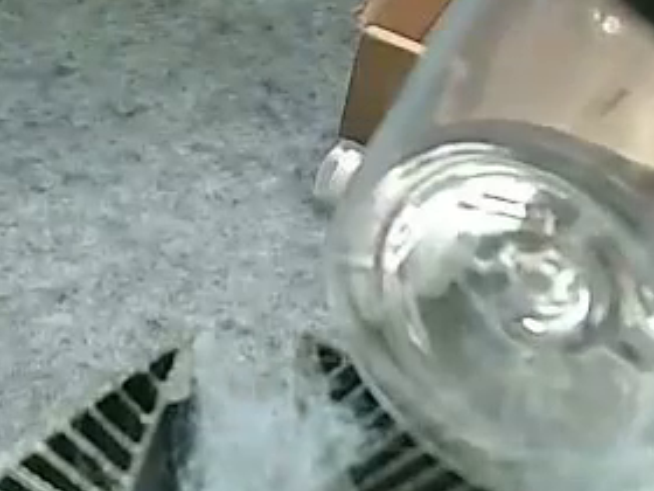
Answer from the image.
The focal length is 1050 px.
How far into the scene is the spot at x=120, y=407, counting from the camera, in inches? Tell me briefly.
The spot at x=120, y=407 has a depth from the camera of 4.9 inches.
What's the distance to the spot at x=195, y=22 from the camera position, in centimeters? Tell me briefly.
The spot at x=195, y=22 lies at roughly 43.1 centimeters from the camera.
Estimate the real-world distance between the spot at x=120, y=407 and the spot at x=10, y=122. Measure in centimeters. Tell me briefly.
The spot at x=120, y=407 and the spot at x=10, y=122 are 26.3 centimeters apart.
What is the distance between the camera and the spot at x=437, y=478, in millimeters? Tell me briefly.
The distance from the camera to the spot at x=437, y=478 is 108 millimeters.
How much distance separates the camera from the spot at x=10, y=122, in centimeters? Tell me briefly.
The spot at x=10, y=122 appears at a camera distance of 36.4 centimeters.
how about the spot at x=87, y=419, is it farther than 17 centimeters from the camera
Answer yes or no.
No.
